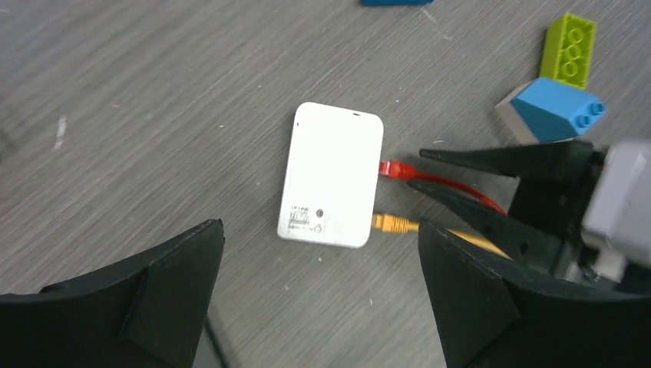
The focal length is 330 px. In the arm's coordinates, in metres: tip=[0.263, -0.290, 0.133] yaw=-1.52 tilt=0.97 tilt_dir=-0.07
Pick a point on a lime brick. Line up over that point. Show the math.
Lime brick: at (573, 30)
Where the gripper would land: (298, 221)
Gap right in the picture ≈ 0.249 m
Gap up in the picture ≈ 0.174 m
Picture right, in the arm's axes = (cos(yaw), sin(yaw)) = (cos(-1.52), sin(-1.52)) = (0.051, -0.999)
Picture up, in the arm's axes = (-sin(yaw), cos(yaw)) = (0.999, 0.051)
Move = gap right × picture right + gap up × picture up = 0.249 × (0.051, -0.999) + 0.174 × (0.999, 0.051) = (0.187, -0.240) m
New position = tip + move = (0.263, -0.290) + (0.187, -0.240) = (0.450, -0.530) m
Length of the move = √(0.187² + (-0.240)²) = 0.304 m
Lined up before the move (within 0.02 m)? 0.304 ≥ 0.02, so no
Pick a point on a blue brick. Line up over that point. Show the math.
Blue brick: at (559, 110)
Where the gripper would land: (298, 221)
Gap right in the picture ≈ 0.200 m
Gap up in the picture ≈ 0.086 m
Picture right, in the arm's axes = (cos(yaw), sin(yaw)) = (cos(-1.52), sin(-1.52)) = (0.051, -0.999)
Picture up, in the arm's axes = (-sin(yaw), cos(yaw)) = (0.999, 0.051)
Move = gap right × picture right + gap up × picture up = 0.200 × (0.051, -0.999) + 0.086 × (0.999, 0.051) = (0.096, -0.195) m
New position = tip + move = (0.263, -0.290) + (0.096, -0.195) = (0.359, -0.485) m
Length of the move = √(0.096² + (-0.195)²) = 0.217 m
Lined up before the move (within 0.02 m)? 0.217 ≥ 0.02, so no
